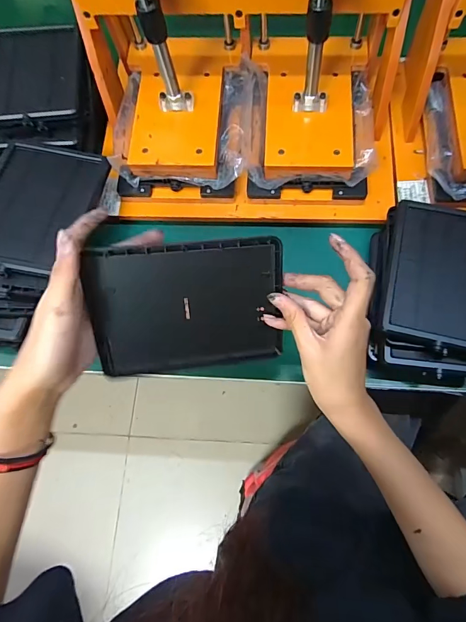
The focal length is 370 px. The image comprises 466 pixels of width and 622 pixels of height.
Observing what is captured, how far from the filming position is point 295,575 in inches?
13.80

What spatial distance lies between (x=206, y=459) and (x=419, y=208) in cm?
95.8

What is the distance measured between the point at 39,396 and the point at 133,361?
7.6 centimetres

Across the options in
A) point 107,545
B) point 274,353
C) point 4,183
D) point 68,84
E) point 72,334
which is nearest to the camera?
point 72,334

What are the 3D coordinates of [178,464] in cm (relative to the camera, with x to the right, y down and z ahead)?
(-15.9, 46.4, 111.8)

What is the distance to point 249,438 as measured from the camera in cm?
111.2

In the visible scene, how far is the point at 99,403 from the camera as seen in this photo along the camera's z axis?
119.8 centimetres

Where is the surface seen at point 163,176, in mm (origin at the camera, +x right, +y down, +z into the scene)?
(-81, -162, 455)

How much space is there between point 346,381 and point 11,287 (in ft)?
1.105

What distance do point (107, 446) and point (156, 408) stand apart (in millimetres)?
180

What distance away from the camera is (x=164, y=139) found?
0.451 metres

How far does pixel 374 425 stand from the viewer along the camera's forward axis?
1.023ft

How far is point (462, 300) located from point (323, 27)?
11.88 inches

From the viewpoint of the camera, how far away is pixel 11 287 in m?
0.389

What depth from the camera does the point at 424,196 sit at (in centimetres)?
43.7

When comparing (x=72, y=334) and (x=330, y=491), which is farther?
(x=330, y=491)

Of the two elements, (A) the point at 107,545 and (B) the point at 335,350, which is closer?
(B) the point at 335,350

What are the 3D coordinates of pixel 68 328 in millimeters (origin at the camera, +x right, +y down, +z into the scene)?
(-121, 13, 286)

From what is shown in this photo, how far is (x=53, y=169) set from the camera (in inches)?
17.36

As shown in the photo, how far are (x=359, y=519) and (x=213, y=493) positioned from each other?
29.68 inches

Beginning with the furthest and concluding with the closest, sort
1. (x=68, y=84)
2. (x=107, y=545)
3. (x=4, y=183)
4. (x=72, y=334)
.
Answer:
(x=107, y=545) > (x=68, y=84) > (x=4, y=183) > (x=72, y=334)

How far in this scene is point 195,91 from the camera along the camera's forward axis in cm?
46.7

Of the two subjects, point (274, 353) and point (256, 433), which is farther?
point (256, 433)
